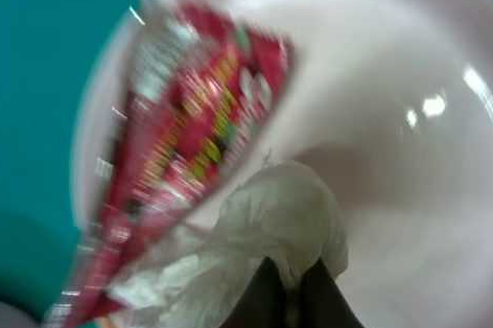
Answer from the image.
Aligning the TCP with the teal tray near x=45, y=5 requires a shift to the left.
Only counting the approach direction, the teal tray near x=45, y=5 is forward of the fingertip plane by 103 mm.
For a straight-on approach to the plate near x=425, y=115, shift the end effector 49 mm to the right and 30 mm up.
